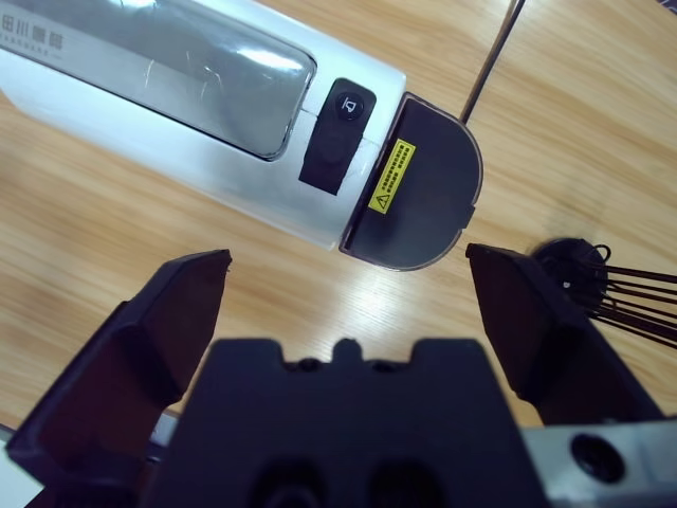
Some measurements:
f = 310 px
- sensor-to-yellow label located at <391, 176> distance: 196 mm
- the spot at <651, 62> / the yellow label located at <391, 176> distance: 417 mm
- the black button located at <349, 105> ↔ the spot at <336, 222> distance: 54 mm
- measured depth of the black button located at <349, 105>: 139 mm
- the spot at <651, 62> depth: 356 mm
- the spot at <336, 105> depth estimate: 139 mm
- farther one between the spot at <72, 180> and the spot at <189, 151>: the spot at <72, 180>
